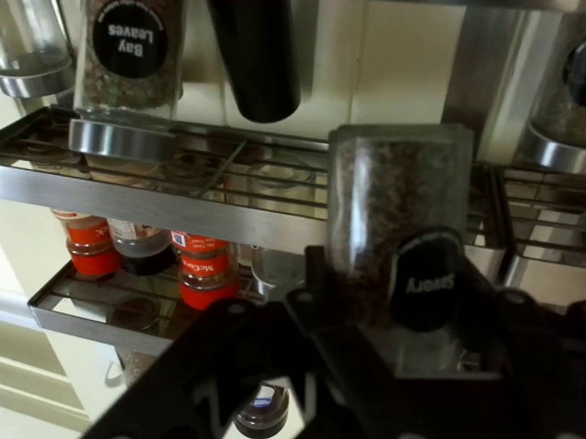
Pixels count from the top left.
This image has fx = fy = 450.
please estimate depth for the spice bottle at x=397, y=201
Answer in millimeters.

126

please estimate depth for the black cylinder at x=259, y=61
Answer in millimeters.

222

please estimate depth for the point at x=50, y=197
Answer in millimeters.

258

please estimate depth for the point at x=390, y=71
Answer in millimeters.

248

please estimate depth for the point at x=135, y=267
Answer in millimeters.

335

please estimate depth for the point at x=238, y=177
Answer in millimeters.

258

